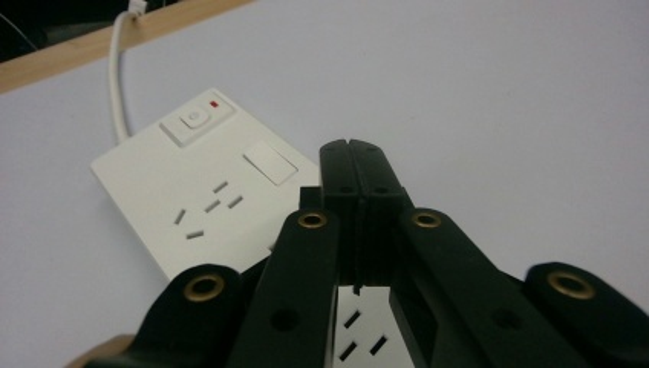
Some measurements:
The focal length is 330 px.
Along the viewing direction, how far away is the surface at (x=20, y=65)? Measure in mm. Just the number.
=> 327
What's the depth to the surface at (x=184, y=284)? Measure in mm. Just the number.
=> 61
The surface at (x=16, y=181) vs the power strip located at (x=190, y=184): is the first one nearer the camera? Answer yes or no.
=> No
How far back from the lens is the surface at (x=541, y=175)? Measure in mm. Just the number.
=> 181
